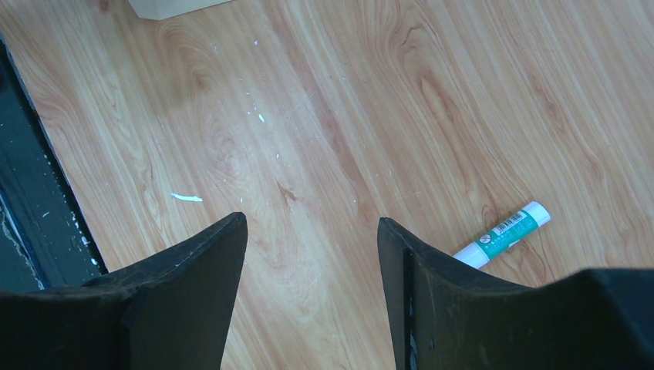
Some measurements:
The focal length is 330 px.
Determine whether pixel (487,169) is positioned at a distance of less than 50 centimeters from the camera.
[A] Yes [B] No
A
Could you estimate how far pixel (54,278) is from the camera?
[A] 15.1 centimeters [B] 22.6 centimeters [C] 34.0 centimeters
C
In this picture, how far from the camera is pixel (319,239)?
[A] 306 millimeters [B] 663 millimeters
A
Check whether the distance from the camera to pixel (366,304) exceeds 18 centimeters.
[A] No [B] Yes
B
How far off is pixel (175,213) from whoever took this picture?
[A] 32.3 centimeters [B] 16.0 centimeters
A
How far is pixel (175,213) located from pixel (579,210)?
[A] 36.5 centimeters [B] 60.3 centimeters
A
